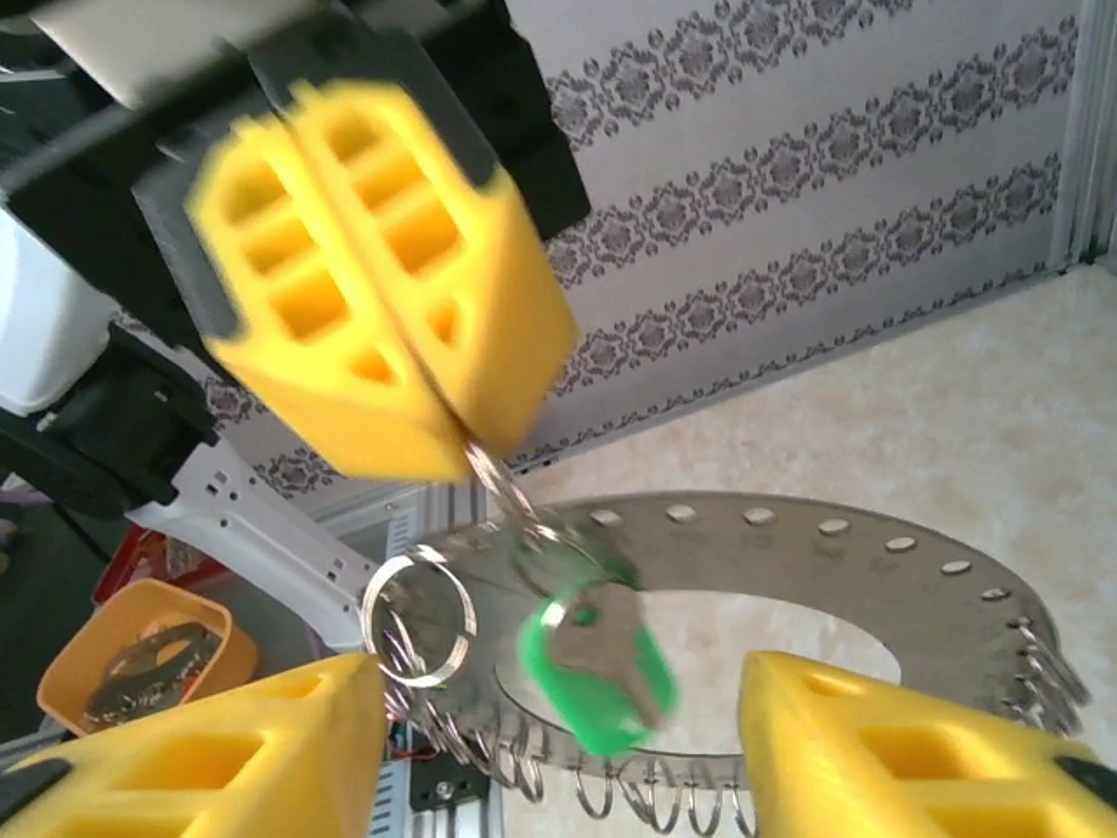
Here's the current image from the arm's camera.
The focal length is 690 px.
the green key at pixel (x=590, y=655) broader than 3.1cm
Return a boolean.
false
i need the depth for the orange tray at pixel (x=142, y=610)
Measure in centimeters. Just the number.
83.2
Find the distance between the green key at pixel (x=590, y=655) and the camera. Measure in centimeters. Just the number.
10.7
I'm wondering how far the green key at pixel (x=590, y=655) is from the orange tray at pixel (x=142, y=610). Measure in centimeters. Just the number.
91.0
